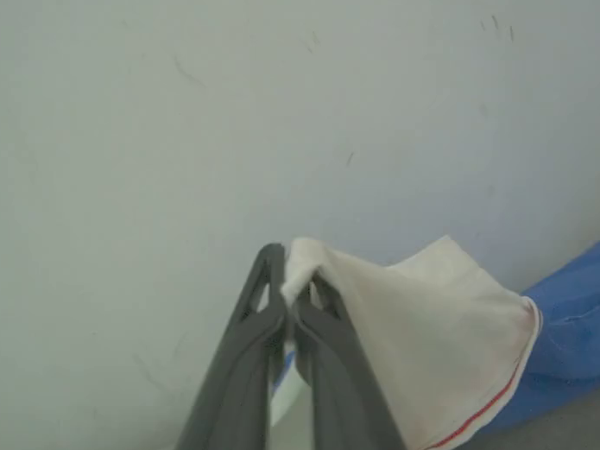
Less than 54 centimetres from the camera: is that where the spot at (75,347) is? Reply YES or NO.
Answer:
YES
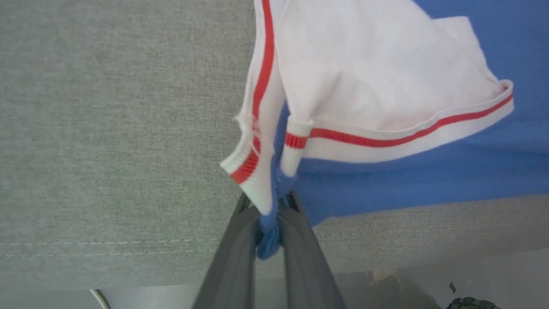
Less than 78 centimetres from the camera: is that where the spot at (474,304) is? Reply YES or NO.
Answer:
YES
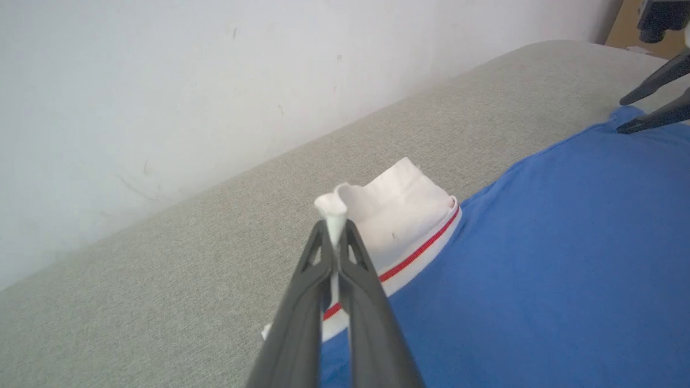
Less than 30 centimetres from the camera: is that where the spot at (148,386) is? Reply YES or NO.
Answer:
YES
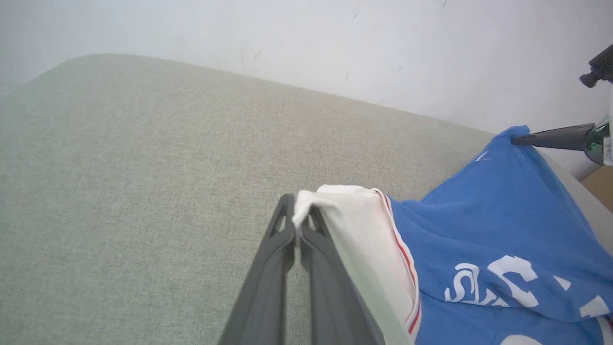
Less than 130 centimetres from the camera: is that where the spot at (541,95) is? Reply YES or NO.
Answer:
YES
